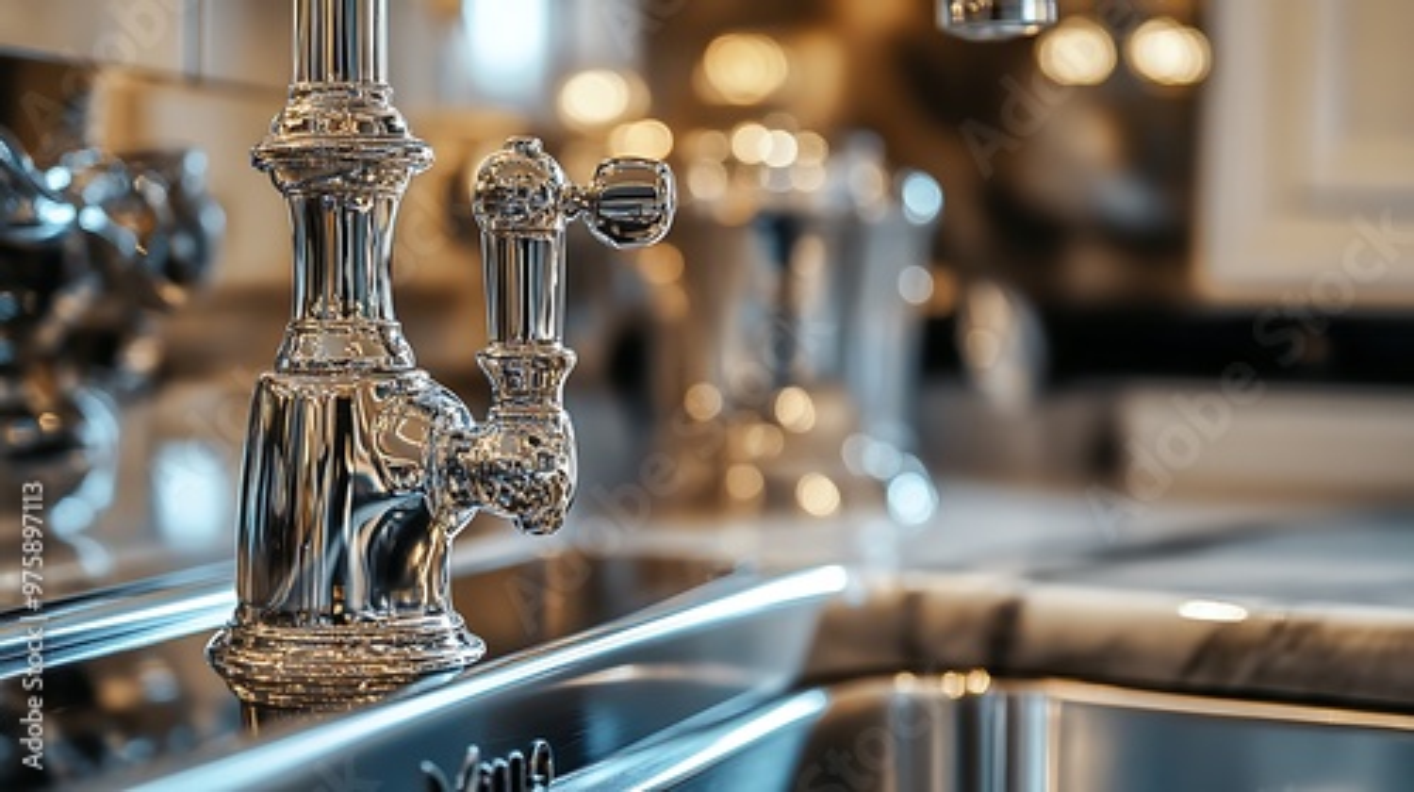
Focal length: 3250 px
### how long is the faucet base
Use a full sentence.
The real-world length of the faucet base comes to approximately 5.6 cm.

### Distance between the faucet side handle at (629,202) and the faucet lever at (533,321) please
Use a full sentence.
The segment joining the faucet side handle at (629,202) and the faucet lever at (533,321) has a length of 3.3 cm.

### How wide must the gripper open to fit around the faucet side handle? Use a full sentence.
The physical width of the faucet side handle comes out to 2.0 cm.

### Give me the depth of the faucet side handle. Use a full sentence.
From the viewpoint of this photo, the faucet side handle is 68.1 cm away.

